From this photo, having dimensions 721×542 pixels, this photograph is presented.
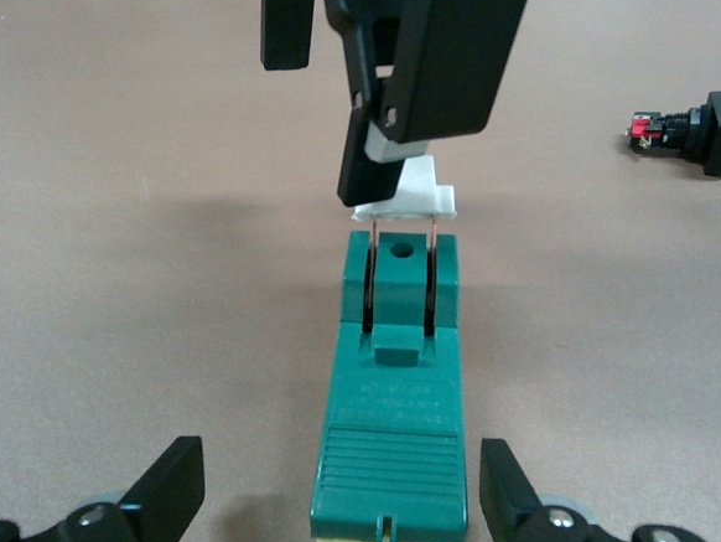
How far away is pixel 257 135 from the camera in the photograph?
339mm

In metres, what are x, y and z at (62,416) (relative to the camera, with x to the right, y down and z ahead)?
(-0.114, 0.056, 0.183)

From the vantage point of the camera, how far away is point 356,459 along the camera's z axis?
5.43 inches

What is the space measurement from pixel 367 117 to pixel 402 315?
0.07 meters

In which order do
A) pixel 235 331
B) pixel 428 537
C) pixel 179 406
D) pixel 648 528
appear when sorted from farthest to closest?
1. pixel 235 331
2. pixel 179 406
3. pixel 428 537
4. pixel 648 528

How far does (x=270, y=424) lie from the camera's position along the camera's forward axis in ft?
0.59

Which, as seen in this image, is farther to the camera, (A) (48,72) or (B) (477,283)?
(A) (48,72)

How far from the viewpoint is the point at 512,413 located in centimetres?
18.0

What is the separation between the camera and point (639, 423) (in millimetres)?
175

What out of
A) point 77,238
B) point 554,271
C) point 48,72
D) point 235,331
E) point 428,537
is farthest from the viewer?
point 48,72

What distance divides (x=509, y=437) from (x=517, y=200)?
15.1 cm

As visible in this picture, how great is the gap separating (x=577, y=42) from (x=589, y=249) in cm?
31.1

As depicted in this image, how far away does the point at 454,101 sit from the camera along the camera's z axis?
139mm

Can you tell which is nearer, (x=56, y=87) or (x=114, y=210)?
(x=114, y=210)

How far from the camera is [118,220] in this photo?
272 mm

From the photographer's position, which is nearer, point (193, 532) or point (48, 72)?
point (193, 532)

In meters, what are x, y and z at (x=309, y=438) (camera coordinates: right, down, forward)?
(-0.019, 0.061, 0.175)

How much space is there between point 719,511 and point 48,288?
0.29 meters

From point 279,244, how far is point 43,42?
0.41 metres

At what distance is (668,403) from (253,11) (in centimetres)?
54.7

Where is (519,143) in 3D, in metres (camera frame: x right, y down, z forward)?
(0.108, -0.087, 0.325)

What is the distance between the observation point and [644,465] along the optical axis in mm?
164

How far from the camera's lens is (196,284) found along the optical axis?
0.23 metres
